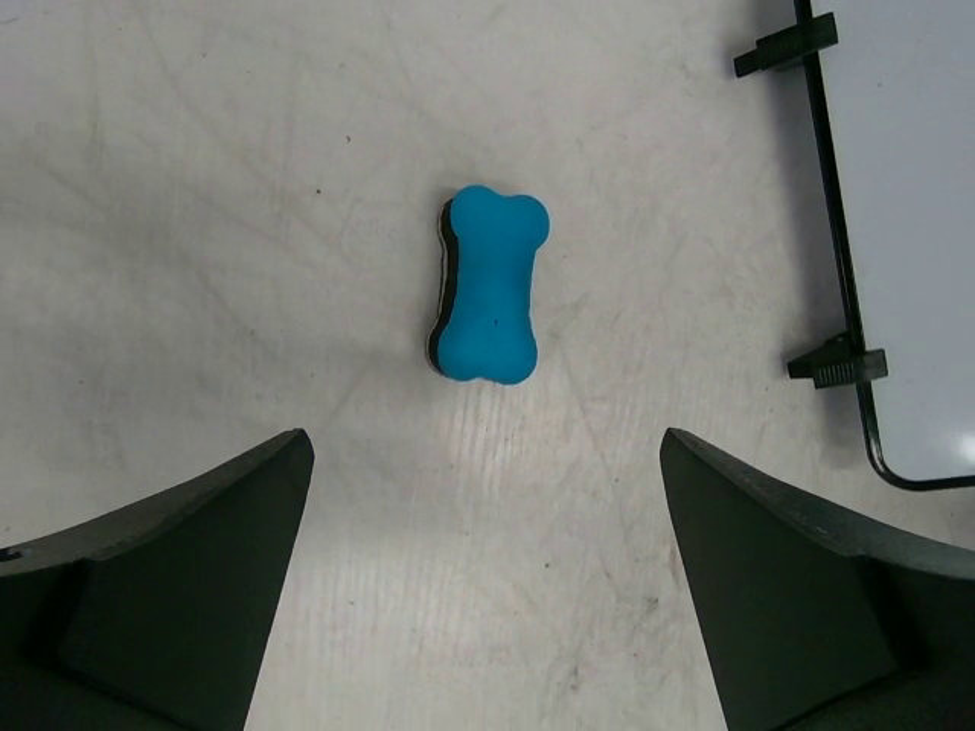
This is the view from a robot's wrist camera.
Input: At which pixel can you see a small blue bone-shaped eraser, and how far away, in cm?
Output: (x=488, y=282), 22 cm
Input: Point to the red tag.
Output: Not in this picture
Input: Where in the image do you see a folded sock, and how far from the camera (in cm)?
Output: Not found
